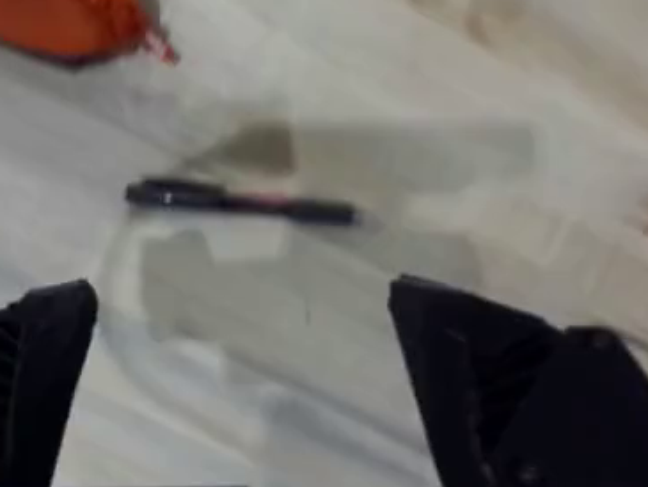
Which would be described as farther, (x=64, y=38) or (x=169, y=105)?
(x=169, y=105)

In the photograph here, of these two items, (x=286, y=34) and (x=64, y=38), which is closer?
(x=64, y=38)

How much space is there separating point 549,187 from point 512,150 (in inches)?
1.21

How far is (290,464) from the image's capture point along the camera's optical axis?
1.292 feet

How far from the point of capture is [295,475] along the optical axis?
15.56 inches

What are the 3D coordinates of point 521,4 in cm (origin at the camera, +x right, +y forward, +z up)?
(10.5, 37.1, 13.0)

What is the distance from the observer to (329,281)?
0.379m

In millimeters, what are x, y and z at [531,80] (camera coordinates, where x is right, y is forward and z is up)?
(113, 377, 90)

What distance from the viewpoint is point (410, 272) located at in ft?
1.262

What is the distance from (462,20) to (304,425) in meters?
0.247

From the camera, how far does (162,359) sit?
373mm

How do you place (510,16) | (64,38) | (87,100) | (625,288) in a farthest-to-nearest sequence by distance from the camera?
1. (625,288)
2. (510,16)
3. (87,100)
4. (64,38)

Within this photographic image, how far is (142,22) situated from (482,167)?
0.658 feet

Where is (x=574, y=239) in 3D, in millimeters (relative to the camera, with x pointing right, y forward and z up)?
(141, 394, 2)

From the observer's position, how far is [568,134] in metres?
0.384

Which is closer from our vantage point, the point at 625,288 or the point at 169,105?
the point at 169,105

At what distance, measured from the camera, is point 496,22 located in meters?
0.370

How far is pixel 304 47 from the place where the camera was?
358 mm

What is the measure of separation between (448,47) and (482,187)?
80 mm

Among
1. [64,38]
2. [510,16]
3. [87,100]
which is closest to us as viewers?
[64,38]

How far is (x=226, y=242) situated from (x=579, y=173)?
0.666ft

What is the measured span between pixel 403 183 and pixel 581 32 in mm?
125

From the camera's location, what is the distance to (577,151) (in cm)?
38.7
